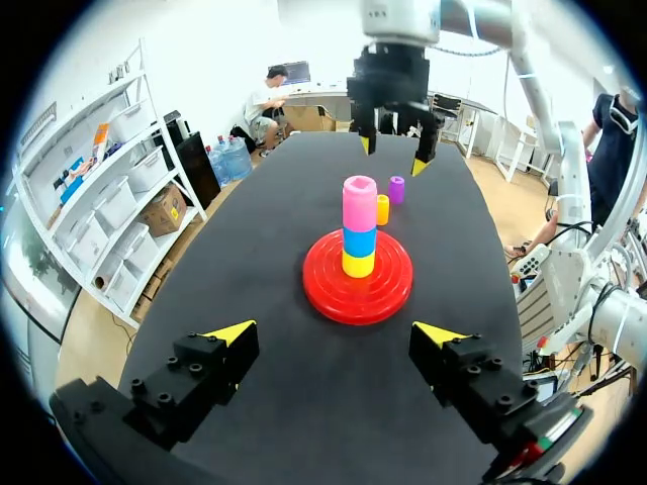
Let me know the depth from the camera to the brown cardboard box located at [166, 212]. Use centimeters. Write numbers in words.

One hundred eighteen centimetres.

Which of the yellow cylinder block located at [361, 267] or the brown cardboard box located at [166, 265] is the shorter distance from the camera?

The yellow cylinder block.

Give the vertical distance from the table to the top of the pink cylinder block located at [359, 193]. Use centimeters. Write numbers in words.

Sixteen centimetres.

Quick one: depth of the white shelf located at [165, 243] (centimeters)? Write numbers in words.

One hundred twenty-three centimetres.

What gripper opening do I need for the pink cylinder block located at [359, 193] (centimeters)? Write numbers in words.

Four centimetres.

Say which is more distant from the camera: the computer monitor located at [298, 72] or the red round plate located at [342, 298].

The computer monitor.

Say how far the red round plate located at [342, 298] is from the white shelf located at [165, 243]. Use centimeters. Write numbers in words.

One hundred fifty-nine centimetres.

